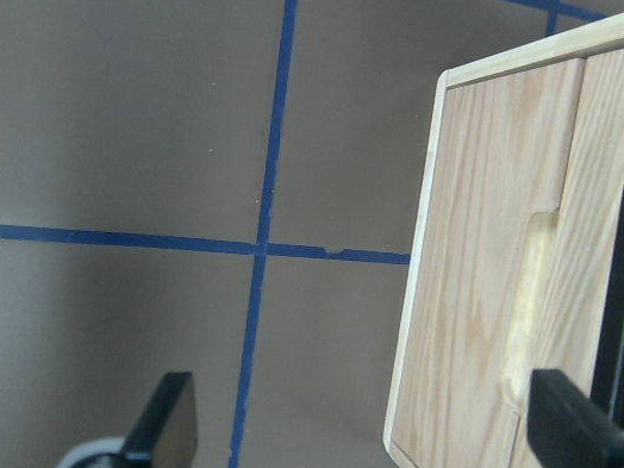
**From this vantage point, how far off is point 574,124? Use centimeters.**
31.5 cm.

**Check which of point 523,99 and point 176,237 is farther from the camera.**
Point 176,237.

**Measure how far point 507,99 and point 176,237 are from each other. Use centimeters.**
25.1 cm.

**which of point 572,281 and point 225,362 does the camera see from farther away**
Point 225,362.

